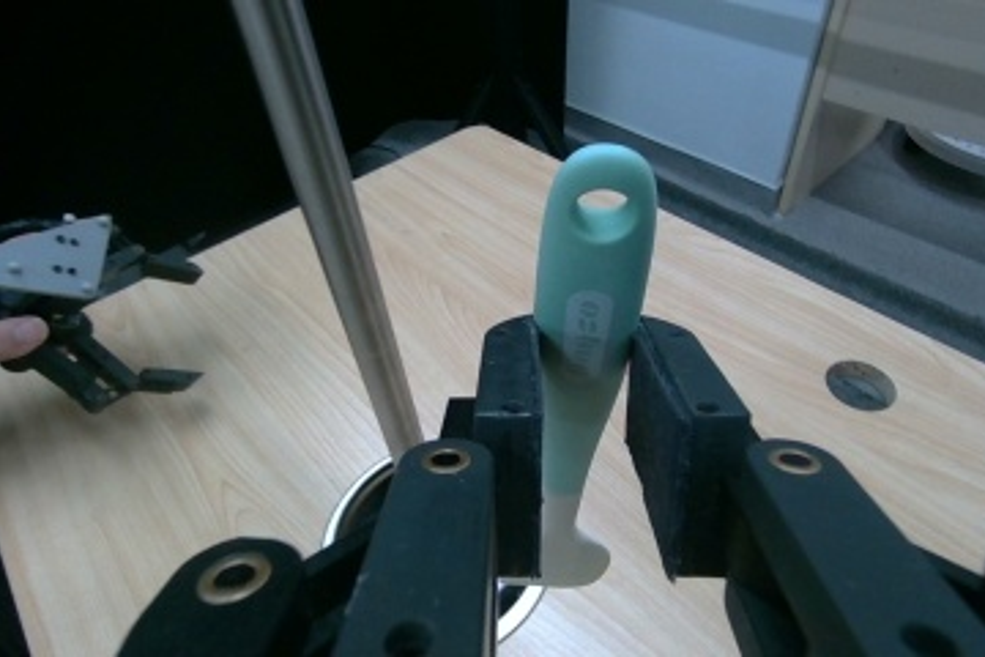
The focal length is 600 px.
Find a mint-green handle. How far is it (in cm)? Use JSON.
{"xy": [595, 250], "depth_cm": 9.1}
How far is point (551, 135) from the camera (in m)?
1.568
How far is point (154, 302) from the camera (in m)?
0.555
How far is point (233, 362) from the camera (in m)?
0.497
